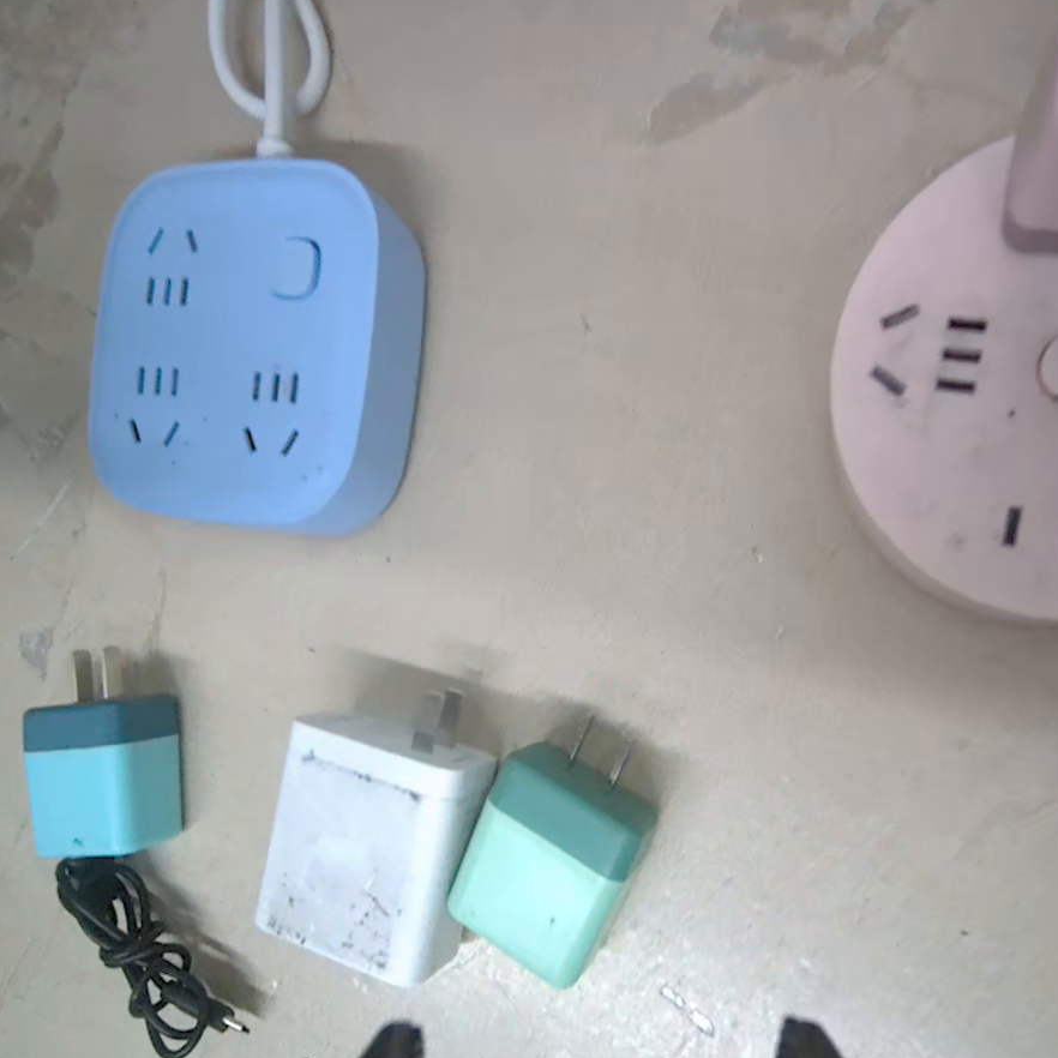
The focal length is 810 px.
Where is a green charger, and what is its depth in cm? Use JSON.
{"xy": [552, 858], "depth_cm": 20.4}
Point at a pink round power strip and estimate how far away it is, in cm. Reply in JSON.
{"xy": [1021, 448], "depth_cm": 17.4}
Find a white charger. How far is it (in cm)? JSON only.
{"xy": [364, 845], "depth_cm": 21.5}
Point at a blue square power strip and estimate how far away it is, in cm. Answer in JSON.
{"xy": [246, 347], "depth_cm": 23.0}
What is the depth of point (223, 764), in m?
0.266
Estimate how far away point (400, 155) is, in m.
0.252
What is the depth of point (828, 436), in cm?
21.3
